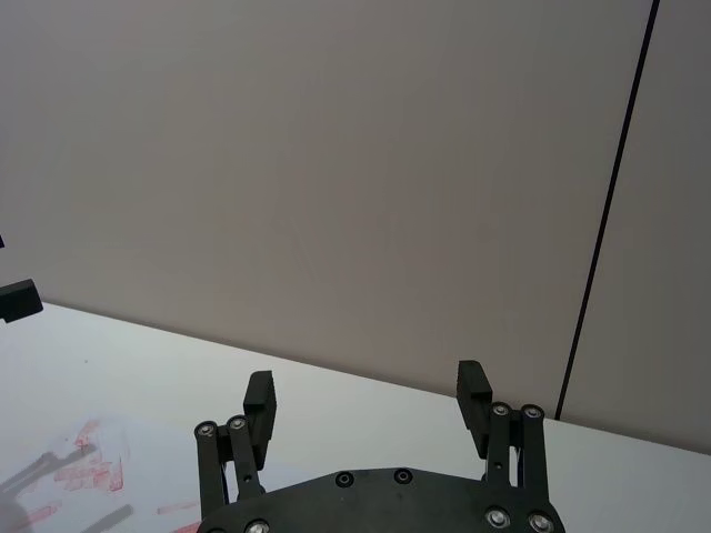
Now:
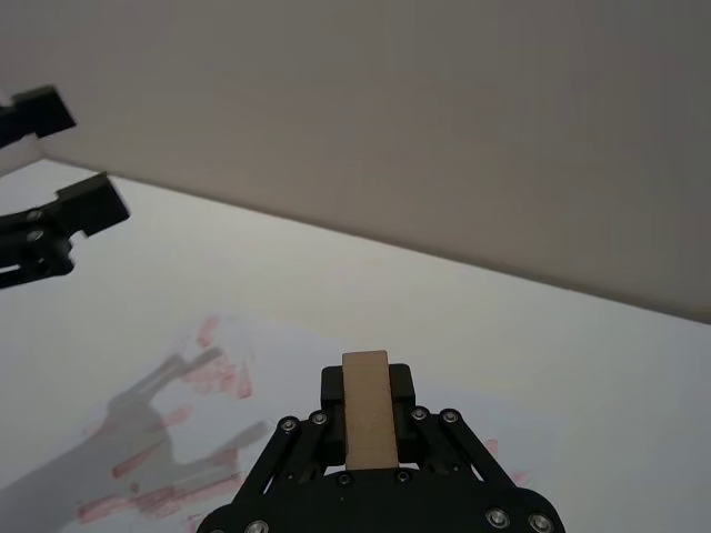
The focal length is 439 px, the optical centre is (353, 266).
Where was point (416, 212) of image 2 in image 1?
[283, 325]
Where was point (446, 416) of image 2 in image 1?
on the gripper
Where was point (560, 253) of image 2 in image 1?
[392, 355]
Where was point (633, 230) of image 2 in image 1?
[435, 335]
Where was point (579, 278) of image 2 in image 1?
[407, 374]
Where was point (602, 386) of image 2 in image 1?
[417, 454]
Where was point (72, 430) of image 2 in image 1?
out of view
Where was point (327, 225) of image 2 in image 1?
[210, 338]
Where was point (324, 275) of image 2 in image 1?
[203, 379]
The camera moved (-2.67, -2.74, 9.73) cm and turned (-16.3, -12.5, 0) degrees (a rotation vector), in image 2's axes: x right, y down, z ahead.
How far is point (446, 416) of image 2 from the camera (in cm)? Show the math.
Match in image 1: it moves with the camera, so can't triangulate
Estimated depth ≈ 14.0 cm
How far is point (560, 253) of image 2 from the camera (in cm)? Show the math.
Match in image 1: (392, 355)
Lens distortion: small
With the camera's turn undone = (392, 355) rotated by (16.3, 12.5, 0) degrees = (491, 229)
Parallax in x = 491 − 560 = -69 px
Pixels from centre = 491 − 353 = 138 px
Depth = (focal length × move right − pixels from centre × move ahead) / parallax = (439 × (-2.67) − 138 × 9.73) / (-69) = (-1172.13 − 1342.74) / (-69) = -2514.87 / (-69) = 36.4 cm
